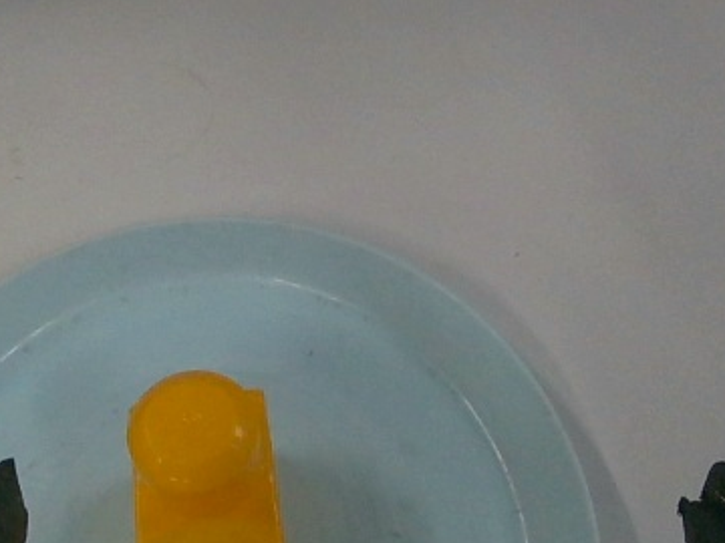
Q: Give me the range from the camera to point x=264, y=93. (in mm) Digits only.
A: 301
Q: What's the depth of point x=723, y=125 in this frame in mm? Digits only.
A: 301
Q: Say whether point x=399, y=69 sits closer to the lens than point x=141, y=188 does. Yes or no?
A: no
